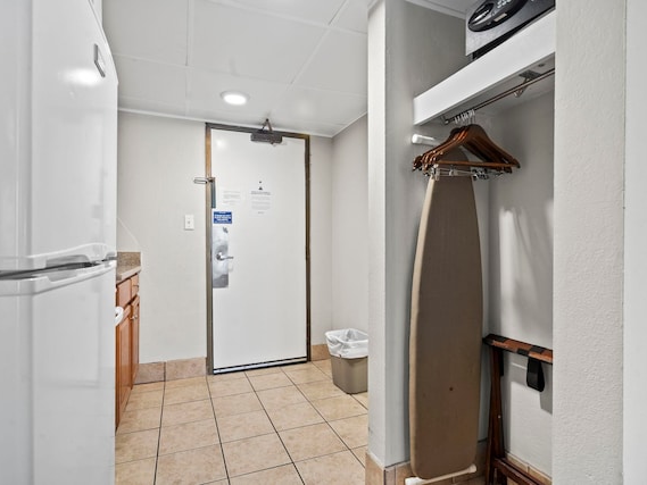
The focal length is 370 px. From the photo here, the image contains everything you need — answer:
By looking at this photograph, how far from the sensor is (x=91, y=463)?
0.88m

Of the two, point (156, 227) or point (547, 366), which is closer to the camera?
point (547, 366)

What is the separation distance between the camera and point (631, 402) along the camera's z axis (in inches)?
27.4

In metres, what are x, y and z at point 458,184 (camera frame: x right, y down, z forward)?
(0.59, -0.25, 1.60)

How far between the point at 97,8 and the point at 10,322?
107cm

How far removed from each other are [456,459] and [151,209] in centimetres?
273

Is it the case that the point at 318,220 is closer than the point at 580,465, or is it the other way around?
the point at 580,465

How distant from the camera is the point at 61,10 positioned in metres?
0.70

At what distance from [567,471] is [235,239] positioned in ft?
9.27

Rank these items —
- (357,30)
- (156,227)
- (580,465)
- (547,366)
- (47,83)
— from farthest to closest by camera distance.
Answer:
(156,227)
(357,30)
(547,366)
(580,465)
(47,83)

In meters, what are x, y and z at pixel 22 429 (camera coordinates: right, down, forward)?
(-0.48, 0.30, 0.58)

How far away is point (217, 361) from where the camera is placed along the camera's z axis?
125 inches

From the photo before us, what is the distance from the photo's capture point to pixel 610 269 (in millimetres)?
707

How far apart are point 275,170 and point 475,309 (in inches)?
89.5

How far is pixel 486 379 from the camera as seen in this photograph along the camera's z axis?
5.72 feet

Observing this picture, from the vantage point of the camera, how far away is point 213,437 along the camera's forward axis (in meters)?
2.09

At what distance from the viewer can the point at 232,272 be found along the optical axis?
3.23 metres

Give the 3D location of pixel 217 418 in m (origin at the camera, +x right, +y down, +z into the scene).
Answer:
(-0.67, 1.12, 2.33)

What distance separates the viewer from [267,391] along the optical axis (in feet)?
9.09

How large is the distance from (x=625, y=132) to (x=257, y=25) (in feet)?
5.42

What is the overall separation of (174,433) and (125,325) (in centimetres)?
72

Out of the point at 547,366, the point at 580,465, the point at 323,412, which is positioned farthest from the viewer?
the point at 323,412

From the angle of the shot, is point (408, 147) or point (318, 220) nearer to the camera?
point (408, 147)
